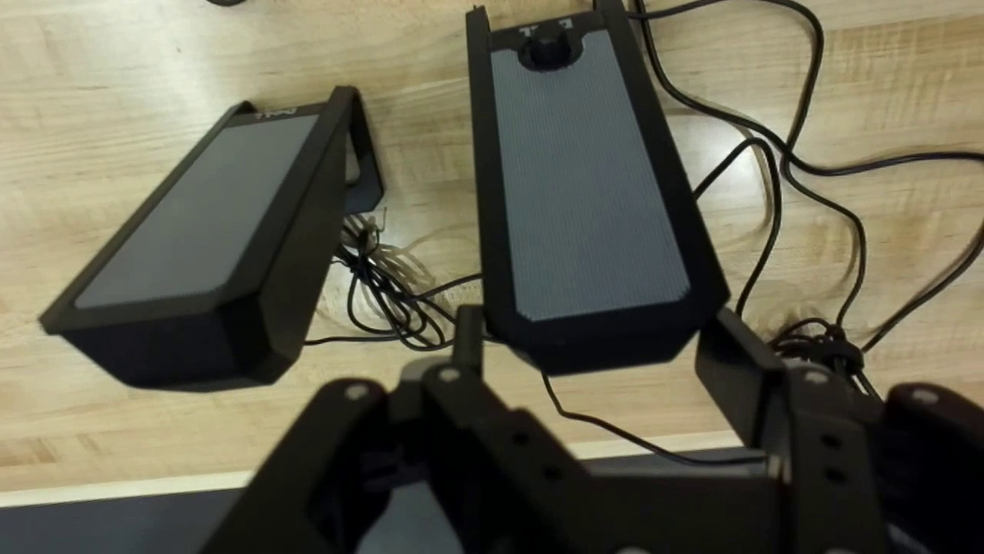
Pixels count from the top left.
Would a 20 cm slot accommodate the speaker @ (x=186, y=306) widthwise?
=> yes
